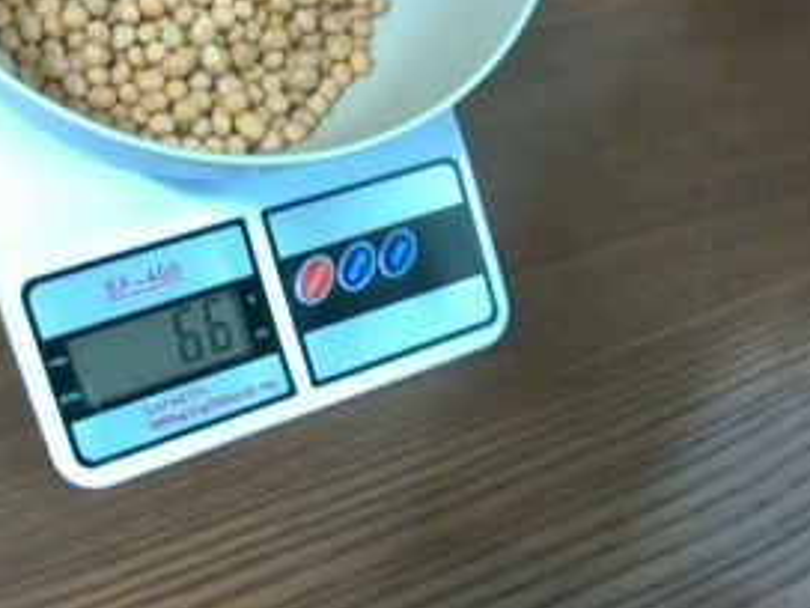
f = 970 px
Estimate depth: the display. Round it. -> 11 inches
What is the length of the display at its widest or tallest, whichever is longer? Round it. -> 2 inches
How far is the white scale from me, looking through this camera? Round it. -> 11 inches
